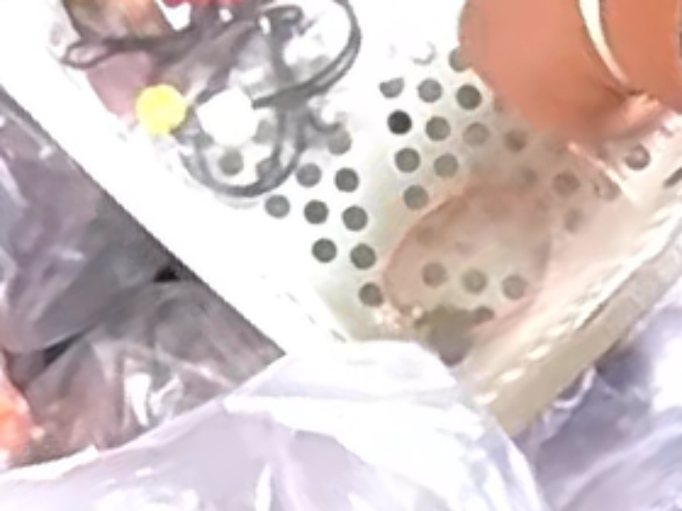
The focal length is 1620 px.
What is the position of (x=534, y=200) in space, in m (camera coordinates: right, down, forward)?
(0.066, -0.019, 0.549)

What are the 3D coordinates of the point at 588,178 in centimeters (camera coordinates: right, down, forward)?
(8.4, -2.6, 55.1)

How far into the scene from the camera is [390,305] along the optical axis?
552 mm

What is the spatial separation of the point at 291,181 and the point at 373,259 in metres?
0.040

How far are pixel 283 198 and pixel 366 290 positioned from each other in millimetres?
43

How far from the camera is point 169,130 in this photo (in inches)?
21.80

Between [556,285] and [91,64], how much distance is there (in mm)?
174

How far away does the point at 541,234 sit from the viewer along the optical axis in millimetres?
546

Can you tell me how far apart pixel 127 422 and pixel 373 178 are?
0.122 metres

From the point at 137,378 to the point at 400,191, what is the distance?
0.114 meters

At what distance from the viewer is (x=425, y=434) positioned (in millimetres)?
353

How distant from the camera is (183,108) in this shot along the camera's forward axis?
553 mm

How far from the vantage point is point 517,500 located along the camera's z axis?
1.189 ft

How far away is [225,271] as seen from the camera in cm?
46.4

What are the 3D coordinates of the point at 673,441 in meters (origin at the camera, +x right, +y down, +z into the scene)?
(0.129, 0.072, 0.629)

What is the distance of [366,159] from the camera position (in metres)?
0.560

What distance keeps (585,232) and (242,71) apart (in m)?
0.132

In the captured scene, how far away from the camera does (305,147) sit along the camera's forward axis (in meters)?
0.561
